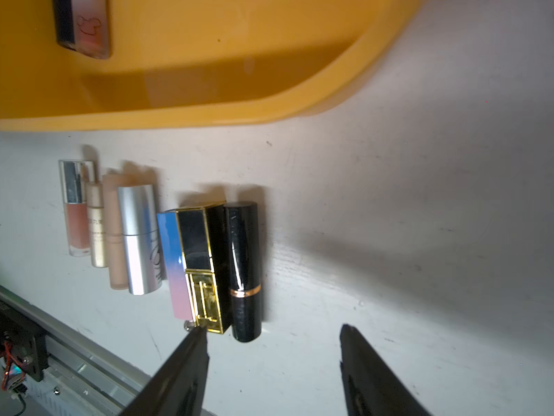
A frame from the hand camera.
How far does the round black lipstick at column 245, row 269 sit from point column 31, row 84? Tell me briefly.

About 181 mm.

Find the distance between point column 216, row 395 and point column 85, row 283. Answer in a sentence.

I get 165 mm.

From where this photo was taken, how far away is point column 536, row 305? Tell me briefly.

Depth: 103 mm.

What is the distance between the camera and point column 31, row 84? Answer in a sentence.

I'd say 148 mm.

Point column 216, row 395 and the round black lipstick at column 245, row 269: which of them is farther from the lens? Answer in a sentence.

It would be point column 216, row 395.

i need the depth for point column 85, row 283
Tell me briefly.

227 mm.

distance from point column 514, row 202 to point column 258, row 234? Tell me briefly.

About 121 mm apart.

